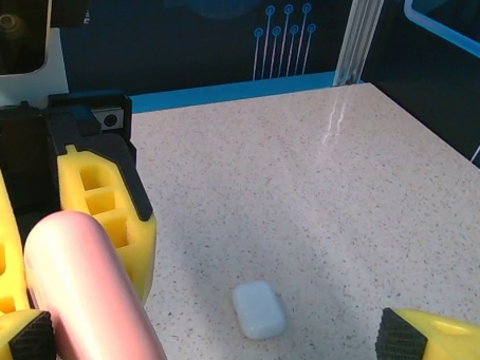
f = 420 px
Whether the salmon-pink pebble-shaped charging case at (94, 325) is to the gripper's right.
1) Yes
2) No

2)

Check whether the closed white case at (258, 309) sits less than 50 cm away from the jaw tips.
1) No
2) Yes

2)

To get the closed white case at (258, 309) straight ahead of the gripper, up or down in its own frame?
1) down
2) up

1)

